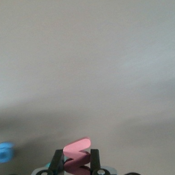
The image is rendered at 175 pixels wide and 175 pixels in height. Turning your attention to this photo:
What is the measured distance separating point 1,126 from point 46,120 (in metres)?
0.077

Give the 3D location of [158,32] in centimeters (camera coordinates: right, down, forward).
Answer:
(11.5, -8.9, 28.6)

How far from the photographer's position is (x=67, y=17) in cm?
28.9

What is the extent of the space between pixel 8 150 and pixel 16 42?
0.177m

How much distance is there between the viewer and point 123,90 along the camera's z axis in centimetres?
28.5

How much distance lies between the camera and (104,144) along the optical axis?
0.283 m

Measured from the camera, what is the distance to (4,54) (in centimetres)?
28.9

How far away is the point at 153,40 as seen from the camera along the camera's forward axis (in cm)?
28.6

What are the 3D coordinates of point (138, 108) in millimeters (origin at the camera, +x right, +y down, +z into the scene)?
(83, 34, 284)

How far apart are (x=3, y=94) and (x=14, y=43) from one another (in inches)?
3.36

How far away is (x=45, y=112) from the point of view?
286 mm

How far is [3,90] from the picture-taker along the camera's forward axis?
0.944 feet

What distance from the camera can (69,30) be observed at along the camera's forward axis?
28.9 cm

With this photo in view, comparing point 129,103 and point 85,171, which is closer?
point 85,171

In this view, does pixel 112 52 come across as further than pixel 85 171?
Yes

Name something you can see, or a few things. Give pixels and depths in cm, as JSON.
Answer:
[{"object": "red letter", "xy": [77, 153], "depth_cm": 15.2}]

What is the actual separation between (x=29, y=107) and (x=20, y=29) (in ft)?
0.424
